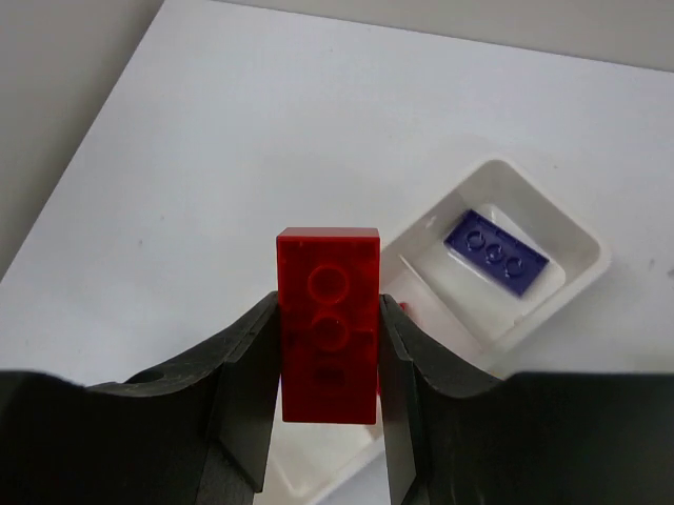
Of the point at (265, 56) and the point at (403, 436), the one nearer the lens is the point at (403, 436).
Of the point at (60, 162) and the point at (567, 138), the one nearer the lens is the point at (567, 138).
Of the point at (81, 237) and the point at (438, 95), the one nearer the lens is the point at (438, 95).
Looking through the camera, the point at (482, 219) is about 293 mm away.
